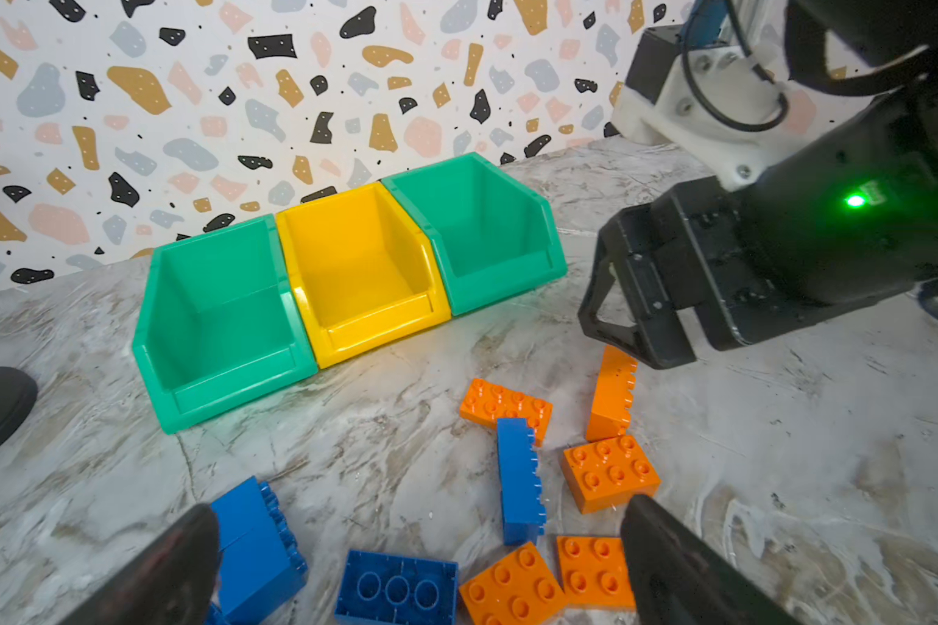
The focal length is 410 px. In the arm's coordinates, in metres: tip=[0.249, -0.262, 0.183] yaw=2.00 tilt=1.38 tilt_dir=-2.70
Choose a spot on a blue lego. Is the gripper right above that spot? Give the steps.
Blue lego: at (399, 595)
Where the gripper would land: below the picture
Error right in the picture ≈ -0.023 m
Error up in the picture ≈ 0.036 m
Picture right, in the arm's axes = (cos(yaw), sin(yaw)) = (cos(2.00), sin(2.00)) = (-0.416, 0.909)
Picture up, in the arm's axes = (-sin(yaw), cos(yaw)) = (-0.909, -0.416)
Move = error right × picture right + error up × picture up = -0.023 × (-0.416, 0.909) + 0.036 × (-0.909, -0.416) = (-0.023, -0.036) m
Target = tip + move = (0.249, -0.262) + (-0.023, -0.036) = (0.226, -0.298) m
Length of the move = √((-0.023)² + (-0.036)²) = 0.043 m
Lined up (within 0.02 m)? 0.043 ≥ 0.02, so no
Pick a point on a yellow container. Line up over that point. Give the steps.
Yellow container: at (359, 257)
Where the gripper would land: below the picture
Error right in the picture ≈ -0.083 m
Error up in the picture ≈ 0.358 m
Picture right, in the arm's axes = (cos(yaw), sin(yaw)) = (cos(2.00), sin(2.00)) = (-0.416, 0.909)
Picture up, in the arm's axes = (-sin(yaw), cos(yaw)) = (-0.909, -0.416)
Move = error right × picture right + error up × picture up = -0.083 × (-0.416, 0.909) + 0.358 × (-0.909, -0.416) = (-0.291, -0.224) m
Target = tip + move = (0.249, -0.262) + (-0.291, -0.224) = (-0.042, -0.486) m
Length of the move = √((-0.291)² + (-0.224)²) = 0.367 m
Lined up before moving (within 0.02 m)? 0.367 ≥ 0.02, so no
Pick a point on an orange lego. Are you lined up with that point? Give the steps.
Orange lego: at (606, 468)
Where the gripper would land: below the picture
Error right in the picture ≈ 0.106 m
Error up in the picture ≈ 0.091 m
Picture right, in the arm's axes = (cos(yaw), sin(yaw)) = (cos(2.00), sin(2.00)) = (-0.416, 0.909)
Picture up, in the arm's axes = (-sin(yaw), cos(yaw)) = (-0.909, -0.416)
Move = error right × picture right + error up × picture up = 0.106 × (-0.416, 0.909) + 0.091 × (-0.909, -0.416) = (-0.127, 0.058) m
Target = tip + move = (0.249, -0.262) + (-0.127, 0.058) = (0.122, -0.204) m
Length of the move = √((-0.127)² + 0.058²) = 0.140 m
Lined up (within 0.02 m)? 0.140 ≥ 0.02, so no
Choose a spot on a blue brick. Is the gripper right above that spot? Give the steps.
Blue brick: at (262, 567)
Where the gripper would land: below the picture
Error right in the picture ≈ -0.097 m
Error up in the picture ≈ 0.045 m
Picture right, in the arm's axes = (cos(yaw), sin(yaw)) = (cos(2.00), sin(2.00)) = (-0.416, 0.909)
Picture up, in the arm's axes = (-sin(yaw), cos(yaw)) = (-0.909, -0.416)
Move = error right × picture right + error up × picture up = -0.097 × (-0.416, 0.909) + 0.045 × (-0.909, -0.416) = (-0.001, -0.107) m
Target = tip + move = (0.249, -0.262) + (-0.001, -0.107) = (0.248, -0.369) m
Length of the move = √((-0.001)² + (-0.107)²) = 0.107 m
Lined up (within 0.02 m)? 0.107 ≥ 0.02, so no
